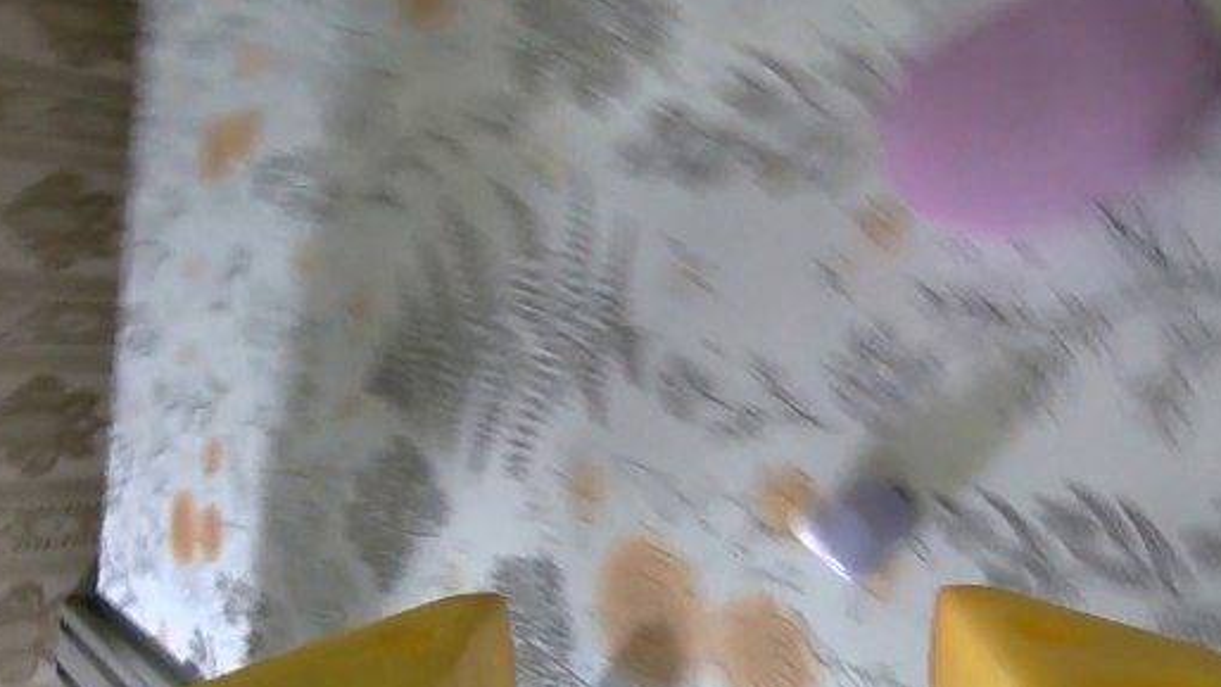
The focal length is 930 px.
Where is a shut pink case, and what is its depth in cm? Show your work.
Position in the image: (1048, 93)
Edges: (909, 203), (1195, 7)
Apparent size = √((1195 - 909)² + (203 - 7)²) = 347 px
Physical size ≈ 5.7 cm
Distance = focal length · physical size / apparent size = 930 · 5.7 / 347 = 15.3 cm
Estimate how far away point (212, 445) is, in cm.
47.1
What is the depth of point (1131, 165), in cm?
15.2
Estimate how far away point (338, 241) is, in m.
0.392
